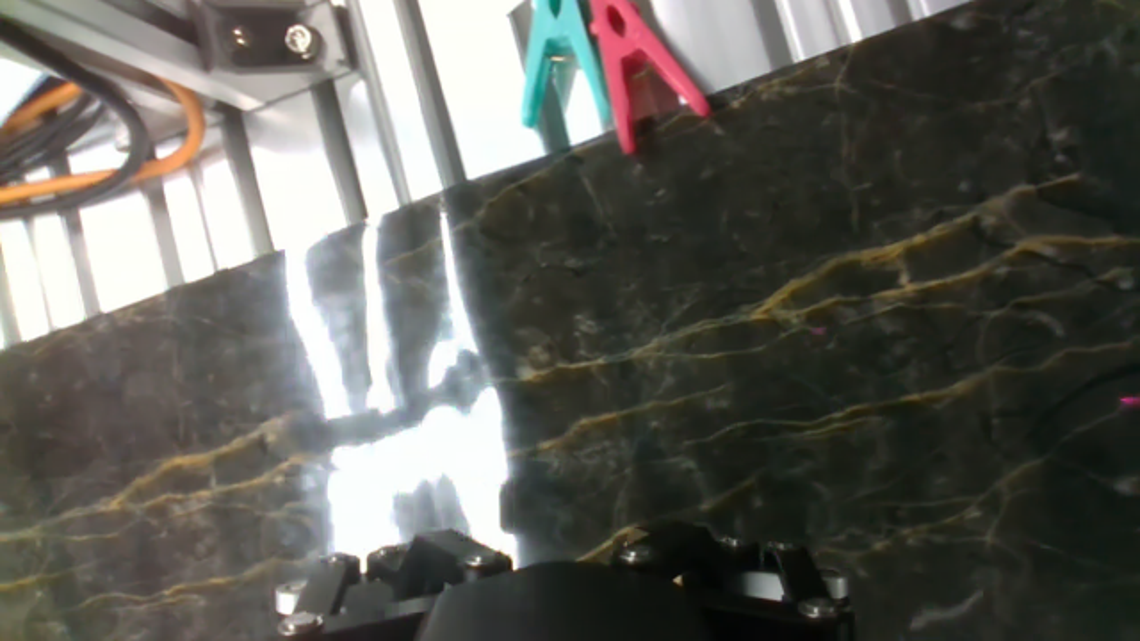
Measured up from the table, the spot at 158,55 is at 5.7 centimeters.
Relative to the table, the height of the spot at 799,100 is 0.0 centimeters.
